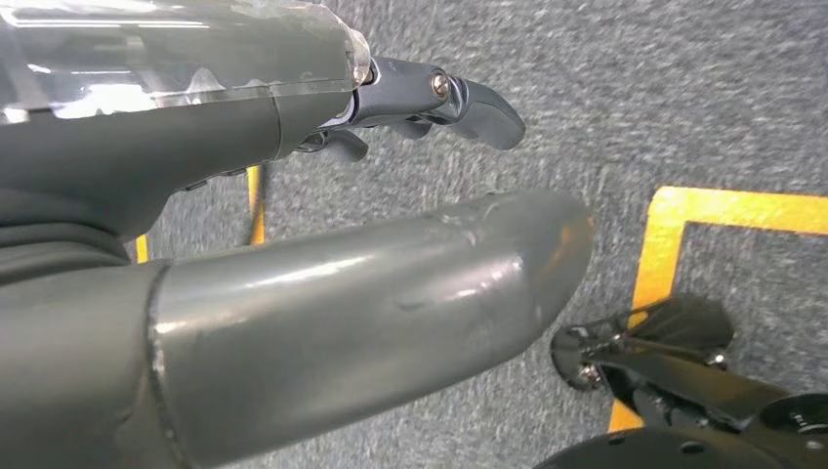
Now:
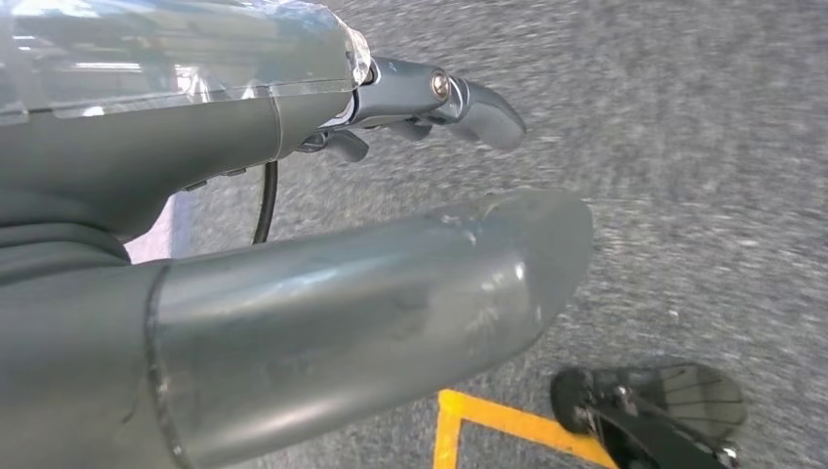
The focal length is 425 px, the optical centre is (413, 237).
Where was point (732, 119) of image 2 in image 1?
[694, 52]
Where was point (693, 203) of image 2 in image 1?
[669, 140]
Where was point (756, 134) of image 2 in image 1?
[718, 63]
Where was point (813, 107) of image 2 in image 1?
[768, 28]
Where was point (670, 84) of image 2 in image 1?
[629, 28]
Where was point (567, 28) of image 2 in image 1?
out of view
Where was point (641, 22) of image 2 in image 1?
out of view
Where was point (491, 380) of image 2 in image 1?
hidden
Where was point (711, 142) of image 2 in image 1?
[676, 77]
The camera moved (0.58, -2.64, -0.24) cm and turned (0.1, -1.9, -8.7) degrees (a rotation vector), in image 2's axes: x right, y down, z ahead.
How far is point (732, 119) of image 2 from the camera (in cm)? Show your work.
In image 1: (694, 52)
Lens distortion: small
Without the rotation = (694, 52) rotated by (-0.1, 1.9, 8.7) degrees = (740, 95)
Parallax in y = 95 − 119 = -24 px
Pixels from centre = 95 − 237 = -142 px
Depth = (focal length × move down − pixels from centre × move ahead) ÷ parallax = (425 × (-2.64) − (-142) × (-0.24)) ÷ (-24) = (-1122 − 34.08) ÷ (-24) = -1156.08 ÷ (-24) = 48.2 cm
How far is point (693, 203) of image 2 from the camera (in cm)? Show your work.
In image 1: (669, 140)
Lens distortion: small
Without the rotation = (669, 140) rotated by (-0.1, 1.9, 8.7) degrees = (701, 180)
Parallax in y = 180 − 203 = -23 px
Pixels from centre = 180 − 237 = -57 px
Depth = (focal length × move down − pixels from centre × move ahead) ÷ parallax = (425 × (-2.64) − (-57) × (-0.24)) ÷ (-23) = (-1122 − 13.68) ÷ (-23) = -1135.68 ÷ (-23) = 49.4 cm
